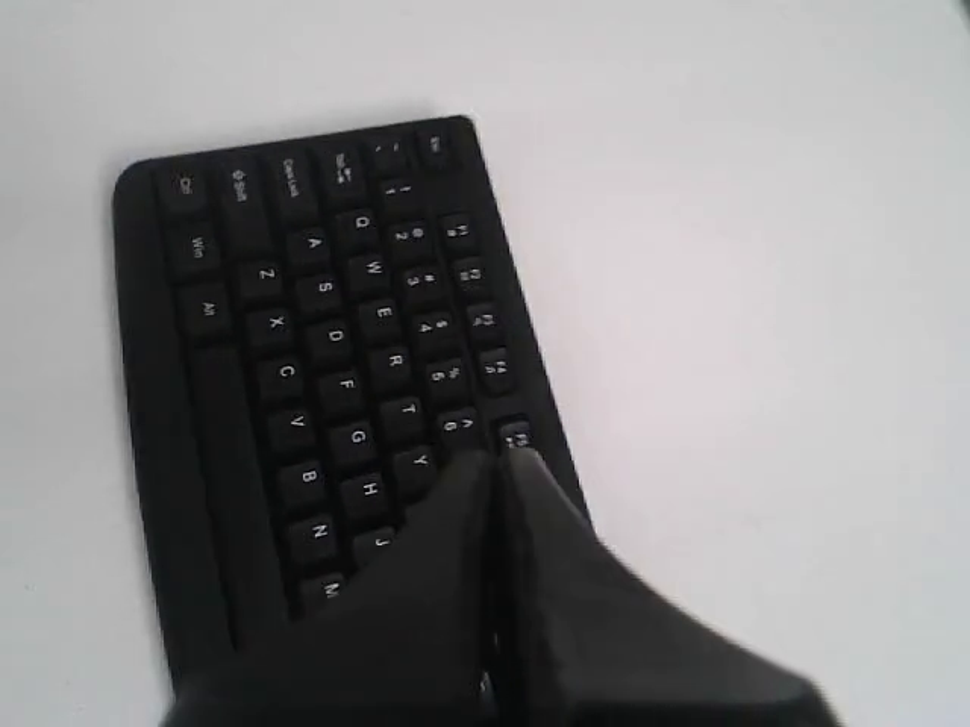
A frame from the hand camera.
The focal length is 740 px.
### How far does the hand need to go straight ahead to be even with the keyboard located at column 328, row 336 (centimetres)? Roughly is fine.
15 centimetres

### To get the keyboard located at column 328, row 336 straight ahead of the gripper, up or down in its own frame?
down

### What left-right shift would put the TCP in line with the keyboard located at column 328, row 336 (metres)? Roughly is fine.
left by 0.06 metres

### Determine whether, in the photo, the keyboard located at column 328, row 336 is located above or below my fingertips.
above

